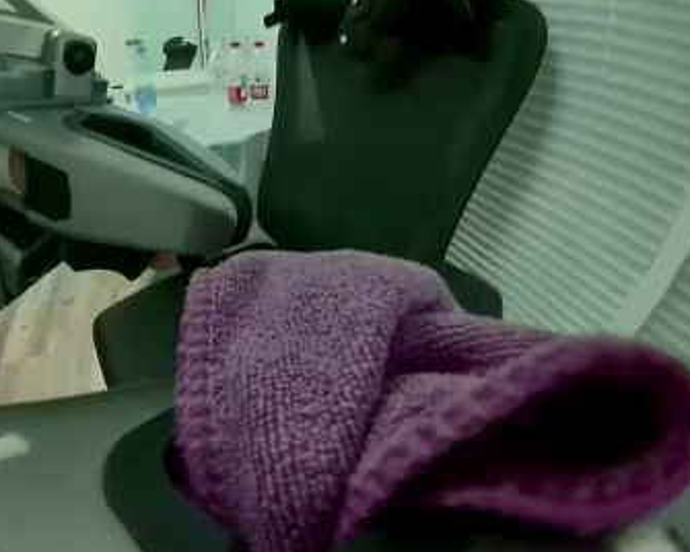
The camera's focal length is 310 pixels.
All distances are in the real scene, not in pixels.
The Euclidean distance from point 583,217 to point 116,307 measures 82.9 centimeters.
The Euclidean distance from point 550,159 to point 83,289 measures 169.2 centimeters.
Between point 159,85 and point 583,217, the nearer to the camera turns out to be point 583,217.
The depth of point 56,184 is 7.8 centimeters.
